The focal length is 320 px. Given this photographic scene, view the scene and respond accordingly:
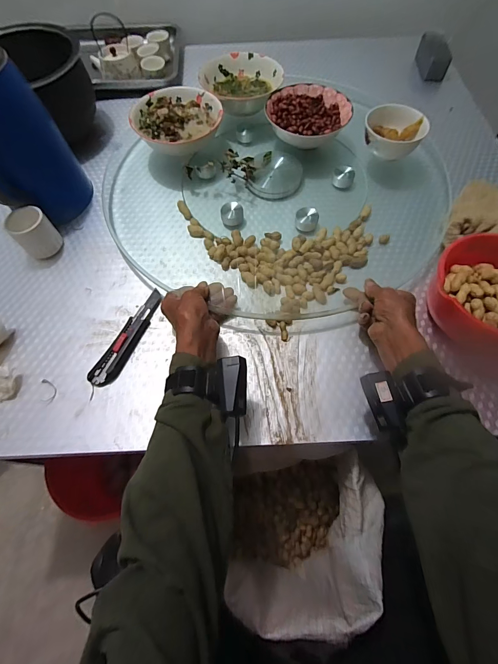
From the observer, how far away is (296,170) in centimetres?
63.8

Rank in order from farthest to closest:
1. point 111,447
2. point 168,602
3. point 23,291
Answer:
1. point 23,291
2. point 111,447
3. point 168,602

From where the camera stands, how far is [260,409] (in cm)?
46.4

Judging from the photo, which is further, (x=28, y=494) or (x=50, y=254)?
(x=28, y=494)

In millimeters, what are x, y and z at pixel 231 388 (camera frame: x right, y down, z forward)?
(-21, 67, 375)

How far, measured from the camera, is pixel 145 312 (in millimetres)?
527

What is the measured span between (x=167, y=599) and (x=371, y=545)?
0.328 metres

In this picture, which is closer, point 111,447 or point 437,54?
point 111,447

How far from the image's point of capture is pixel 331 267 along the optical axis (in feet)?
1.804

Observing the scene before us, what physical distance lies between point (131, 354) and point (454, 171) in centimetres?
73.2

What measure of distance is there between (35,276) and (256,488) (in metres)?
0.589

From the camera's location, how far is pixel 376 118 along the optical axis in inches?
25.16

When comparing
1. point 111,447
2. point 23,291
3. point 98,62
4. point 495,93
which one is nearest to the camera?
point 111,447

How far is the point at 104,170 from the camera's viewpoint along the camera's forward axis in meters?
0.689

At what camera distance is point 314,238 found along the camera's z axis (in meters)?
0.569

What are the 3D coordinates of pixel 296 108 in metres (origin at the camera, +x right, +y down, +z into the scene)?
(0.096, -0.446, 0.643)

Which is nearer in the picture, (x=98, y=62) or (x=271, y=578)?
(x=271, y=578)

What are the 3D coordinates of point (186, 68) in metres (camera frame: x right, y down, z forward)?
(-0.167, -0.706, 0.866)

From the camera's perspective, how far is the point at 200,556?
27.8cm

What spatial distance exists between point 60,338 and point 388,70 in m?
1.080

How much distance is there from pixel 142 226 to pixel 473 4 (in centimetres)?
135.9

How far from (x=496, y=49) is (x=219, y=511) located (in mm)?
1609

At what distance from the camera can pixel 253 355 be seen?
503mm
